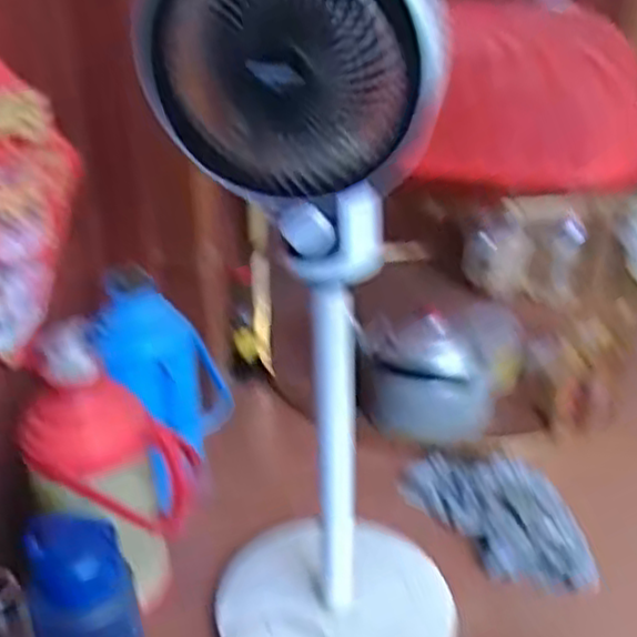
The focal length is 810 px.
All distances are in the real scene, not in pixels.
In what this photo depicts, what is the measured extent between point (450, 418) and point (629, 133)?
21.41 inches

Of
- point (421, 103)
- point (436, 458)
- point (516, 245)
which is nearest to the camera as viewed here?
point (421, 103)

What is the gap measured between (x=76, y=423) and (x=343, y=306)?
34.1 cm

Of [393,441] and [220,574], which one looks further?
[393,441]

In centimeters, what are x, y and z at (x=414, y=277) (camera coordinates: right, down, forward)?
(22.4, -9.5, 188.3)

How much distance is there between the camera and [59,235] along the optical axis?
3.671 feet

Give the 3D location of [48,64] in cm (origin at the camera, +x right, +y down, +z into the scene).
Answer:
(-39.7, -37.3, 117.7)

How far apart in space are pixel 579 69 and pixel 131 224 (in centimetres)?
75.1

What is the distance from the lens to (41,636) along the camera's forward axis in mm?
797

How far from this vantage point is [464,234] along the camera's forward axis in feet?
5.790

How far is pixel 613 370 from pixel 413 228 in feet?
1.358

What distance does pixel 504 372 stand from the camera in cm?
148.2

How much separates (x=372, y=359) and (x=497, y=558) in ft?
1.220

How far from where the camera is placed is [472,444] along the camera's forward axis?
132.6 centimetres

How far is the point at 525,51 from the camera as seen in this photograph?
1.303 meters

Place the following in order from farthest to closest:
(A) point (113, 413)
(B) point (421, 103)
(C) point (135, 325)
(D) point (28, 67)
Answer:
(D) point (28, 67) > (C) point (135, 325) > (A) point (113, 413) > (B) point (421, 103)

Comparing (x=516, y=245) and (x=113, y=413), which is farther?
(x=516, y=245)

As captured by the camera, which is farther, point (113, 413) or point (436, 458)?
point (436, 458)

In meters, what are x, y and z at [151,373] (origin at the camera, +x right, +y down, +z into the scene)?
(-0.224, 0.074, 1.077)

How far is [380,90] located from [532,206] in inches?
24.52

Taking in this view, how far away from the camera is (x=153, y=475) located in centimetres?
93.8

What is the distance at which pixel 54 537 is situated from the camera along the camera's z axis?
0.761 meters

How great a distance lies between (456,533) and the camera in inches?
46.55
